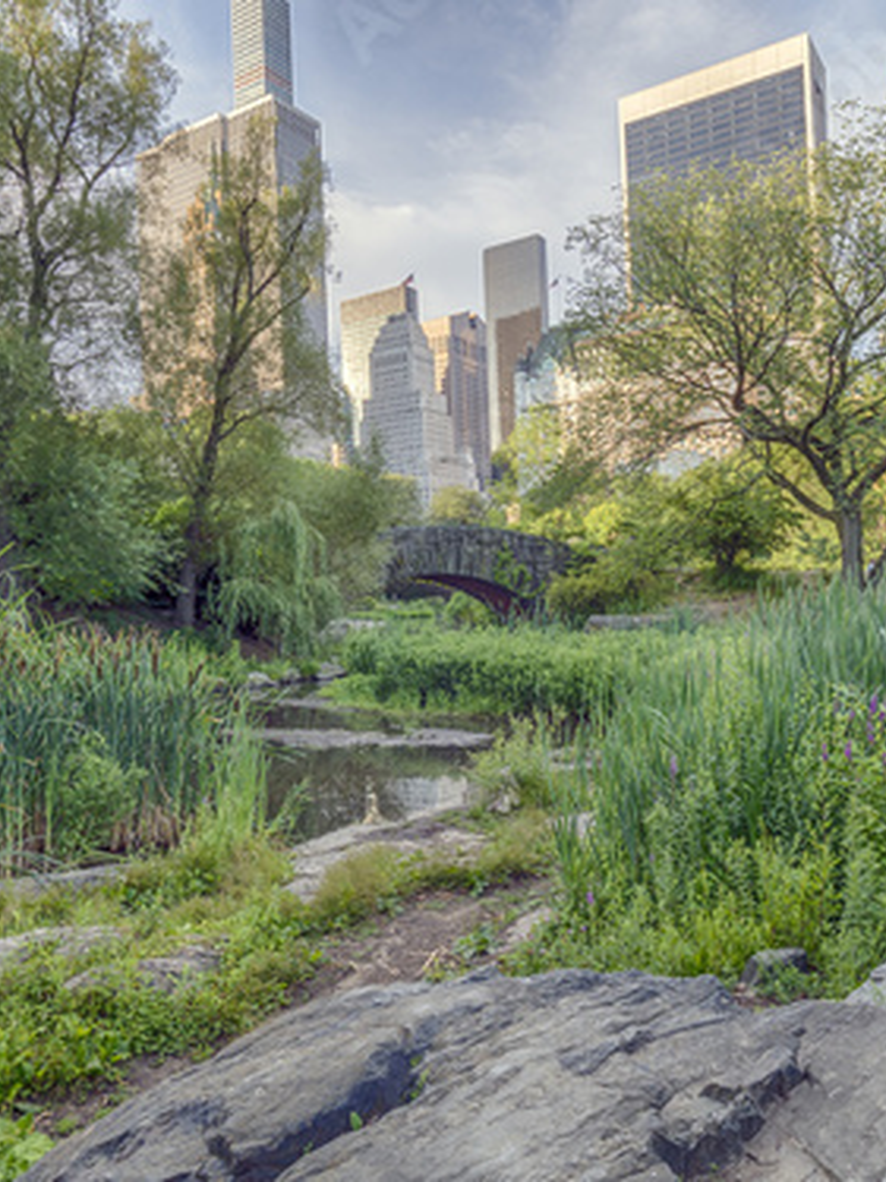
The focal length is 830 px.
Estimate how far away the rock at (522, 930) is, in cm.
348.8
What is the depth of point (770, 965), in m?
2.45
